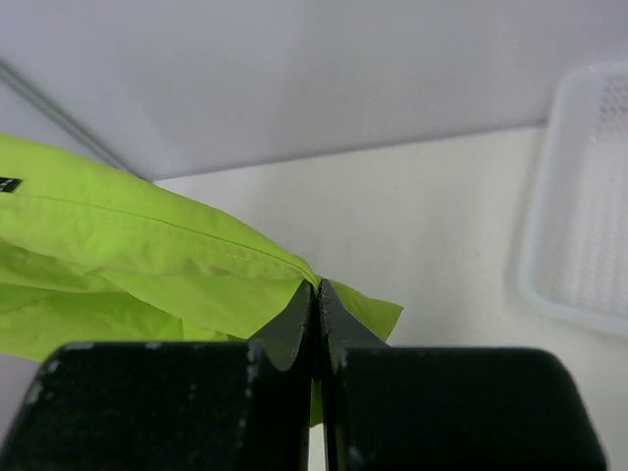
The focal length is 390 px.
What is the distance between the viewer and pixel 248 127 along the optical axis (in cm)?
75.7

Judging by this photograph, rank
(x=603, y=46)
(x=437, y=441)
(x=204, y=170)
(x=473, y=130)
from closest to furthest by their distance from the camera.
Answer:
(x=437, y=441) < (x=603, y=46) < (x=473, y=130) < (x=204, y=170)

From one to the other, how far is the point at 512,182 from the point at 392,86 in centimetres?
24.1

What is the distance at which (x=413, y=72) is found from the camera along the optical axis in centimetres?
57.0

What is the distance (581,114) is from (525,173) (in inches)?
4.27

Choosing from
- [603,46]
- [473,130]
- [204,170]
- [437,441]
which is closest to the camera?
[437,441]

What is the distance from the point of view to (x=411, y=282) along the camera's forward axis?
578 millimetres

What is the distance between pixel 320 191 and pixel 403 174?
0.545 feet

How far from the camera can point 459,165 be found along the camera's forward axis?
659 mm

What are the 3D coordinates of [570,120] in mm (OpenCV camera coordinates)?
(345, -161, 519)

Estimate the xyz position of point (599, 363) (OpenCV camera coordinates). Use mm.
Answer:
(318, 141, 430)

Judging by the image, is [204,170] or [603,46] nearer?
[603,46]

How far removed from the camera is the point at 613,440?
39.0cm

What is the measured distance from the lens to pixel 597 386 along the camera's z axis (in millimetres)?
419

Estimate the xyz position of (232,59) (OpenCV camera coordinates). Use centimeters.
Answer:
(-14.0, -29.3, 62.7)

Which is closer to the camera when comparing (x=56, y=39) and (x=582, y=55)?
(x=582, y=55)

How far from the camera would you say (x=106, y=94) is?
30.41 inches

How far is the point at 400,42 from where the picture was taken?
1.756 ft

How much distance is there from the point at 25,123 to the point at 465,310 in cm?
92.3

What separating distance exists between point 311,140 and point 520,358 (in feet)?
2.416

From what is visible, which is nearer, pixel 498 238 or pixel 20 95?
pixel 498 238

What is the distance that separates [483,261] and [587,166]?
0.200 m

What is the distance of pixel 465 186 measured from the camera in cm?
63.0
